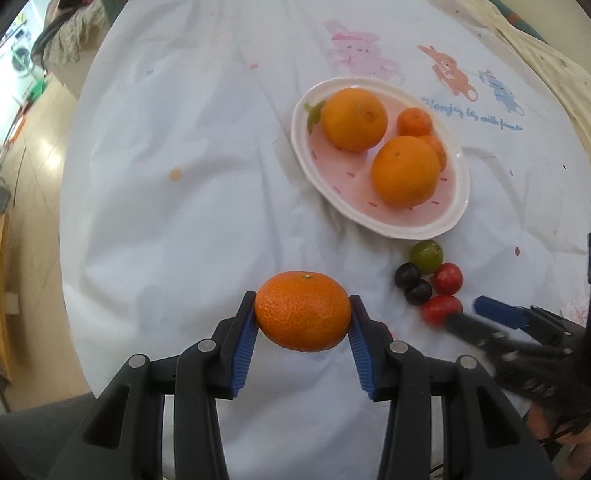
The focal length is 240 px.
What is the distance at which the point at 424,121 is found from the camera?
21.3 centimetres

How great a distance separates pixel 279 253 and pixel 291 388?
4.06 inches

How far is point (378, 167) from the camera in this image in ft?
0.625

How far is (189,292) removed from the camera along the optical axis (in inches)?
6.16

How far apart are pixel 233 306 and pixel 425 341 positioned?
0.540 ft

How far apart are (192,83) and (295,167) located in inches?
6.13

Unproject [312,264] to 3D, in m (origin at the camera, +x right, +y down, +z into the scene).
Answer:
(0.013, 0.019, 0.181)

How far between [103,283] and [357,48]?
42.4 centimetres

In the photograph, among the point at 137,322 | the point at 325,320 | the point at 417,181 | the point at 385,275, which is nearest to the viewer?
the point at 325,320

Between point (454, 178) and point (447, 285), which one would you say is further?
point (454, 178)

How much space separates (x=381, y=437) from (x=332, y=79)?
35.0 cm

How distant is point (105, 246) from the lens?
0.517 feet

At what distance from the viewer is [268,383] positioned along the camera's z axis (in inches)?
5.98

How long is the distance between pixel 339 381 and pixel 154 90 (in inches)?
13.23

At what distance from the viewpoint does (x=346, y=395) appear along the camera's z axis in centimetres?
15.4

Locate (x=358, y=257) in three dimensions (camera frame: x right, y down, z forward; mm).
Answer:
(53, 15, 197)

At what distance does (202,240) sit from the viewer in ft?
0.558

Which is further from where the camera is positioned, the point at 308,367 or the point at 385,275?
the point at 385,275

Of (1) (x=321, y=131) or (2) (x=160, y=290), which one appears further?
(1) (x=321, y=131)

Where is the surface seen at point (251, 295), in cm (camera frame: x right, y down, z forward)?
(-2.1, 2.7, 11.2)

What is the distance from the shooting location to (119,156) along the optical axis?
0.172 metres

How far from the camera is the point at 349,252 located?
0.645 feet

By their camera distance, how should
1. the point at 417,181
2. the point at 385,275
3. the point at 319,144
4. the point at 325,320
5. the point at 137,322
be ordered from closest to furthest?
the point at 325,320, the point at 137,322, the point at 417,181, the point at 385,275, the point at 319,144
